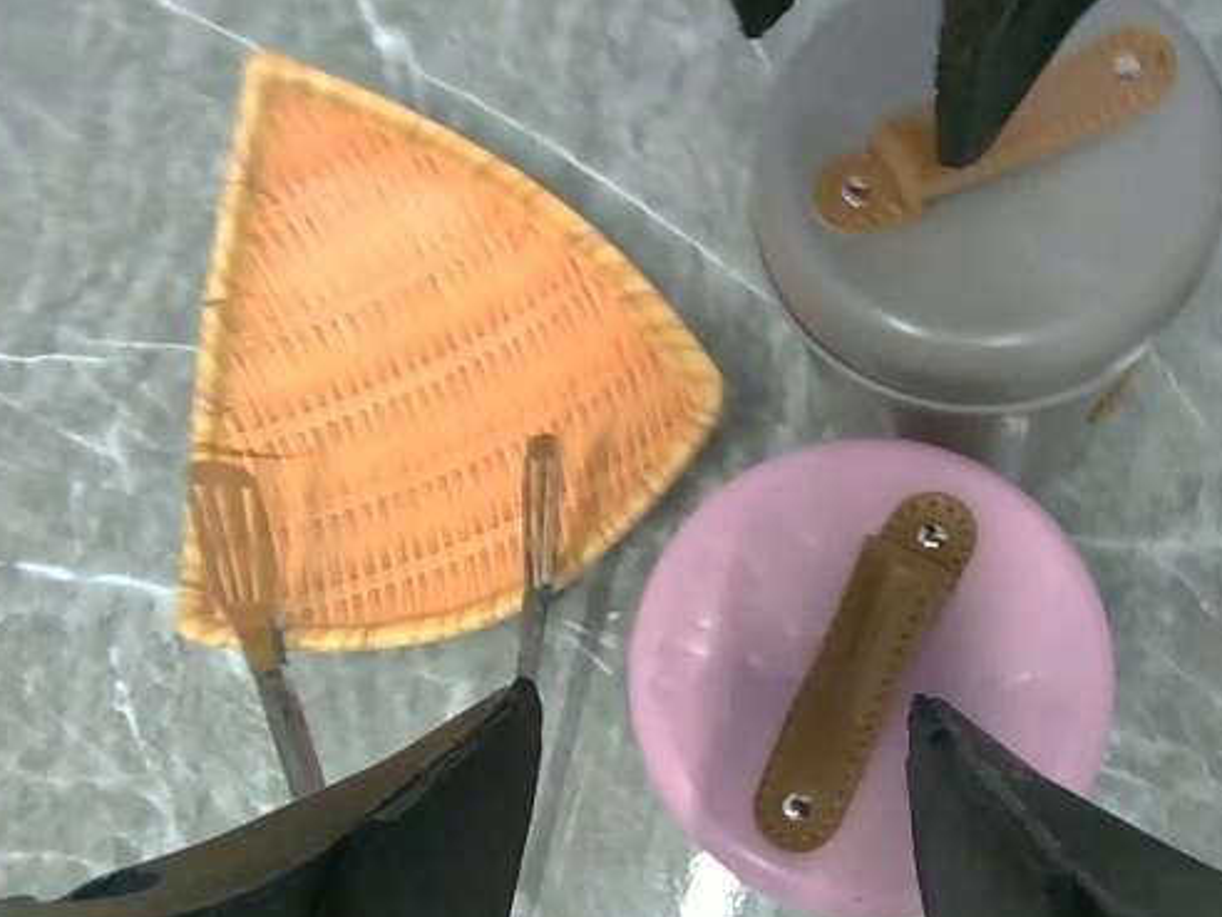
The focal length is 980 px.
> I'd like to know the width of the brown leather strap @ column 915, row 560.
Somewhere near 0.7 inches.
> From this vantage point, how far off is the brown leather strap @ column 915, row 560?
About 7.9 inches.
> i need the depth for the lid @ column 738, row 610
Depth: 8.3 inches.
> Let me know the length of the brown leather strap @ column 915, row 560.
It comes to about 3.2 inches.
